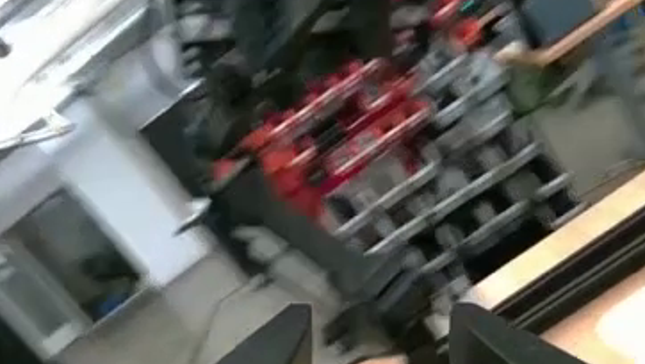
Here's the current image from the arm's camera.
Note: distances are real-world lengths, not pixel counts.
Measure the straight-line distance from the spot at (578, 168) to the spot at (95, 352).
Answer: ~4.31 meters.
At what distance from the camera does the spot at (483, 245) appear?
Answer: ~2.26 meters.
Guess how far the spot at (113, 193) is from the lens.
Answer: ~4.92 meters.
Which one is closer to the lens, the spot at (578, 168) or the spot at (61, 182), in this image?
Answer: The spot at (578, 168).
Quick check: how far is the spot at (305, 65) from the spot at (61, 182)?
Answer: ~4.96 meters.
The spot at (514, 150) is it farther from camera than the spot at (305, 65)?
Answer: Yep.
